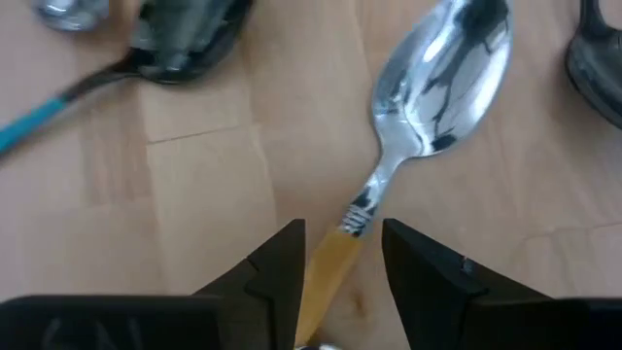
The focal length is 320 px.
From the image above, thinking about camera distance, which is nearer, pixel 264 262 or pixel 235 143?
pixel 264 262

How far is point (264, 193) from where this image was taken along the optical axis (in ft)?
0.409

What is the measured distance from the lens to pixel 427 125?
0.368 feet

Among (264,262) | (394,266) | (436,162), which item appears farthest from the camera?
(436,162)

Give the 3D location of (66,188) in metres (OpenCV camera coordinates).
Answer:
(-0.101, 0.005, 0.127)

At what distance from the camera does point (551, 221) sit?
4.75 inches

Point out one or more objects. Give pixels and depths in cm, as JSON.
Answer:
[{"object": "orange-handled spoon", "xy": [428, 88], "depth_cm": 10.8}]

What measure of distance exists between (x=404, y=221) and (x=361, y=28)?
0.079 metres

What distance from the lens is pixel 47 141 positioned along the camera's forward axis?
129 mm

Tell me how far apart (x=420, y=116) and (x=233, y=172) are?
0.241 ft

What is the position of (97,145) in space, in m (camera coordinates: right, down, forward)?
(-0.088, -0.013, 0.128)

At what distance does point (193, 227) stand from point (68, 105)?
0.069 metres

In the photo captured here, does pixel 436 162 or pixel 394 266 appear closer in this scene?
pixel 394 266

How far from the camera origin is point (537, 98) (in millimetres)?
124

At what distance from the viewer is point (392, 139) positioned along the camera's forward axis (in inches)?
4.64

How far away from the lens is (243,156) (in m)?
0.126

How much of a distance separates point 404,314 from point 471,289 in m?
0.031

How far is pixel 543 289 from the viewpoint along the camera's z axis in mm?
119
